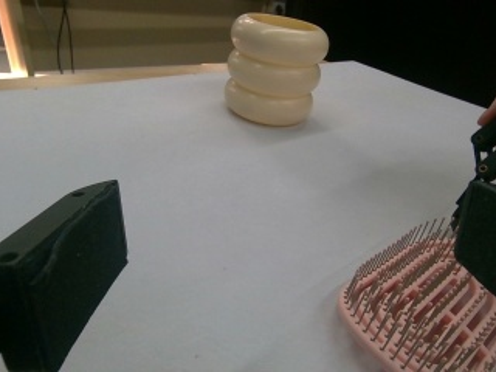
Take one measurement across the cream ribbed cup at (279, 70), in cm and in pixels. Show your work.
Real size: about 9.5 cm
Endpoints: (229, 63), (317, 77)
Apparent size = sqrt((317 - 229)^2 + (77 - 63)^2) = 89 px
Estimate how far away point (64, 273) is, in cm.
6.5
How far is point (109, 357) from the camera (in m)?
0.144
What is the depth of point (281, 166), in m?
0.303
